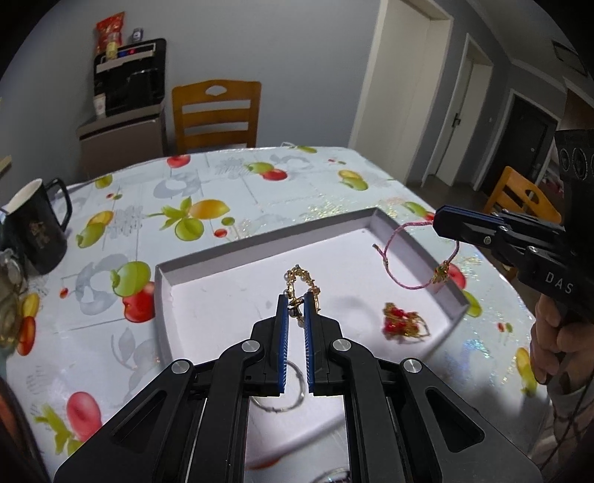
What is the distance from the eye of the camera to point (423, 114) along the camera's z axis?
66.39 inches

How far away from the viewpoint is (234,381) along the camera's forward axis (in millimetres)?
61

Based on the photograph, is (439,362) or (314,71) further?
(314,71)

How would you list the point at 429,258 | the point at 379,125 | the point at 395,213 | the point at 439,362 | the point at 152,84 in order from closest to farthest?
the point at 439,362 → the point at 429,258 → the point at 395,213 → the point at 152,84 → the point at 379,125

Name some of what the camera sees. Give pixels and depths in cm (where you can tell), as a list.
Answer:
- thin silver ring (302, 391)
- pink cord bracelet (405, 256)
- tray (193, 266): 21.5 cm
- gold chain bracelet (302, 281)

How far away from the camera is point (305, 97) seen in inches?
47.68

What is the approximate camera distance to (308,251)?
27.9 cm

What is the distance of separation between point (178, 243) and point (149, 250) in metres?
0.041

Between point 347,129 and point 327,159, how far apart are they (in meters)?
1.214

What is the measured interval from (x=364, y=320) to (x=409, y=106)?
226.9 centimetres

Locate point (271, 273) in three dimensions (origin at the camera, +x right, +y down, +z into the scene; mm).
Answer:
(-29, 30, 248)

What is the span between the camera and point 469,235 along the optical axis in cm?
11.3

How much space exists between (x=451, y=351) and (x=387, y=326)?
9.6 centimetres

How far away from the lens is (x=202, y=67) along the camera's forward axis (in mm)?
842

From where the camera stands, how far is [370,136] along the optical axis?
1.693m

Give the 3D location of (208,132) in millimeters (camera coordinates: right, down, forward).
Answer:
(-432, -553, 953)

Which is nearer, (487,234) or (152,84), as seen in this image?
(487,234)

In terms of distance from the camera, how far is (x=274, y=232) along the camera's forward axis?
0.246m
